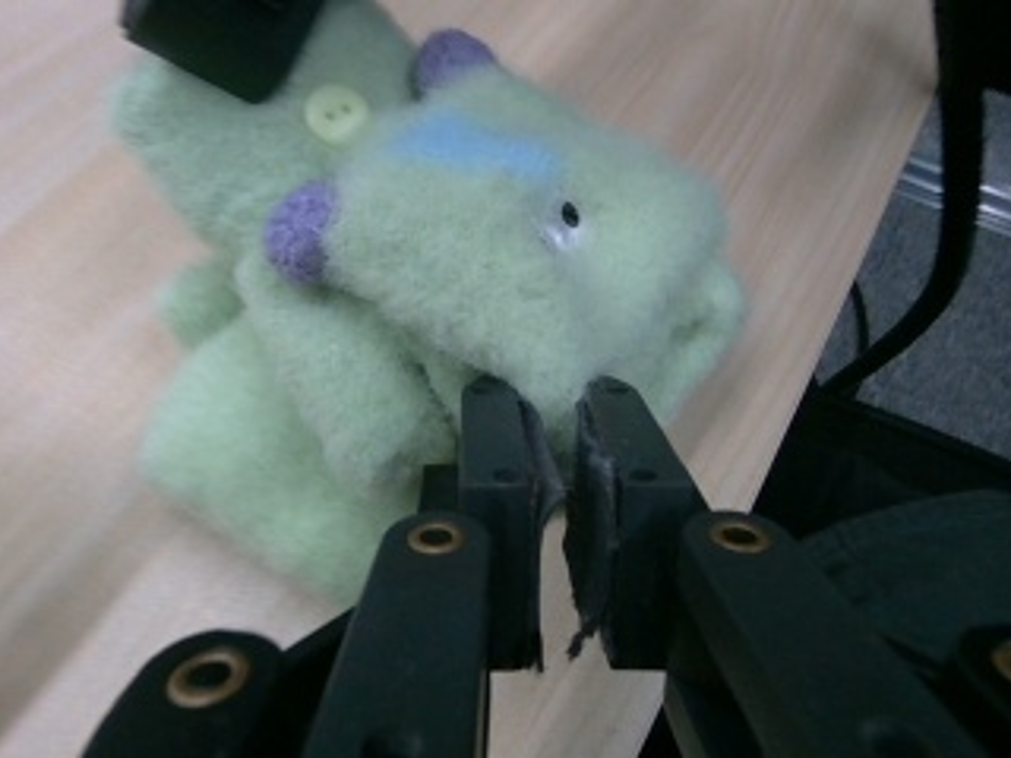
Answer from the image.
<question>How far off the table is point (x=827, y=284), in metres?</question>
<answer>around 0.000 m</answer>
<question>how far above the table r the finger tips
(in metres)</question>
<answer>around 0.035 m</answer>
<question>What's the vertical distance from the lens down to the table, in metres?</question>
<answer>around 0.139 m</answer>
